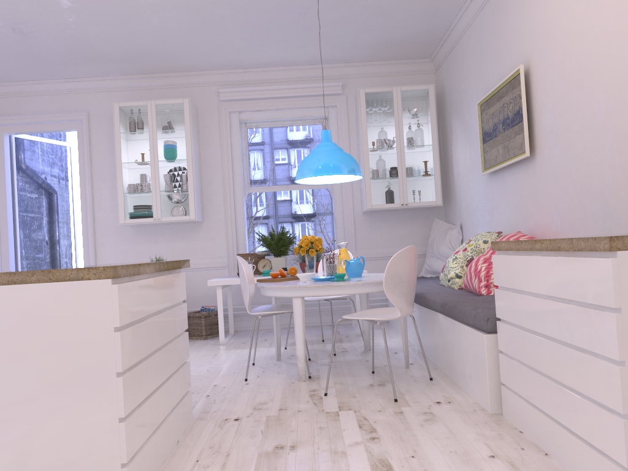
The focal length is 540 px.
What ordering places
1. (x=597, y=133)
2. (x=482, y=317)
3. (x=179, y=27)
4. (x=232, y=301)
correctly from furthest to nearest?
(x=232, y=301) > (x=179, y=27) > (x=597, y=133) > (x=482, y=317)

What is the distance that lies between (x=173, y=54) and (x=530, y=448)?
4.90 metres

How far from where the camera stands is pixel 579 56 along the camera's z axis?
10.00ft

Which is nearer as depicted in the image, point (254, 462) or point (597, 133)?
point (254, 462)

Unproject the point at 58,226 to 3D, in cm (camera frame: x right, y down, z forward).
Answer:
(-325, -11, 691)

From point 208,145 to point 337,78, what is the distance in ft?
5.43

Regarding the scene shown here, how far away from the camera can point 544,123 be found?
139 inches

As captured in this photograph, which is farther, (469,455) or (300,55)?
(300,55)

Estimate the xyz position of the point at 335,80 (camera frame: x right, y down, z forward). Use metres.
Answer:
(0.24, -1.77, 6.21)

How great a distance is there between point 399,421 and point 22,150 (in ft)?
19.1

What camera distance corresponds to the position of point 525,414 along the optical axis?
7.65 ft

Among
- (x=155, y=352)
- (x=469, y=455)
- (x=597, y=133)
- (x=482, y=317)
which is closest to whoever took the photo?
(x=469, y=455)

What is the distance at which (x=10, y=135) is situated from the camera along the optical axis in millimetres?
6306

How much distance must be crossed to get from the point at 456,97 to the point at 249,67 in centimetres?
230

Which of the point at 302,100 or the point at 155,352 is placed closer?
the point at 155,352

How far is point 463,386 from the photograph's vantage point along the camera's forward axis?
10.2 feet

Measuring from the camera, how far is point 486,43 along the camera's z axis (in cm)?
452

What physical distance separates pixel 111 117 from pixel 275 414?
4.53 m

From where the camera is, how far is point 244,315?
6127 mm

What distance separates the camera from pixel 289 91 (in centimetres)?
612

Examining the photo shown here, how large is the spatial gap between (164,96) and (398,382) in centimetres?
436

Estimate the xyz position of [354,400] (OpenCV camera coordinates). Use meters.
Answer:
(0.23, 0.92, 3.04)

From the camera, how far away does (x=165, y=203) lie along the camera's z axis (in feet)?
18.9
